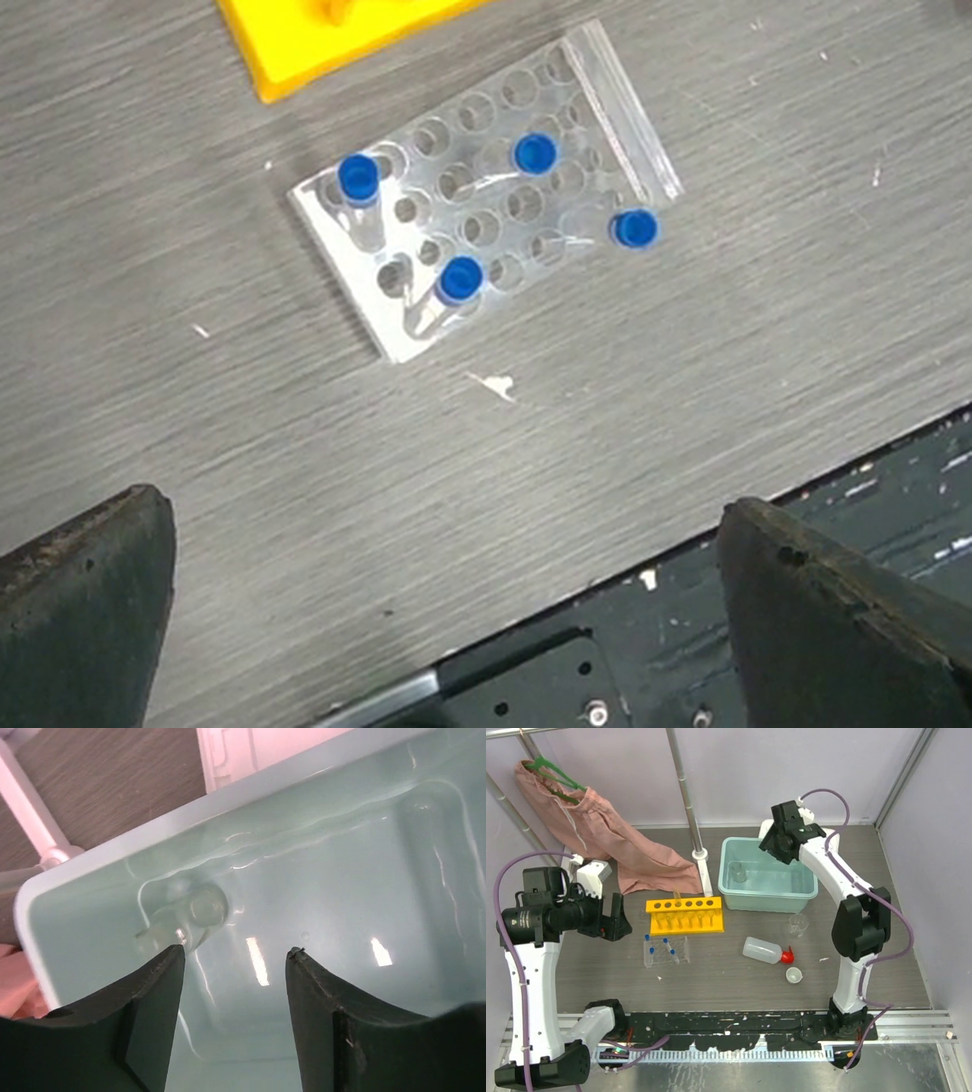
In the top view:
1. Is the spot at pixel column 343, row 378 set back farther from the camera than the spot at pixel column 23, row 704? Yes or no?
yes
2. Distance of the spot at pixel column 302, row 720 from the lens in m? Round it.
0.41
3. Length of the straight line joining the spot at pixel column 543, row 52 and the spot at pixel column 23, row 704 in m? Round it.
0.32
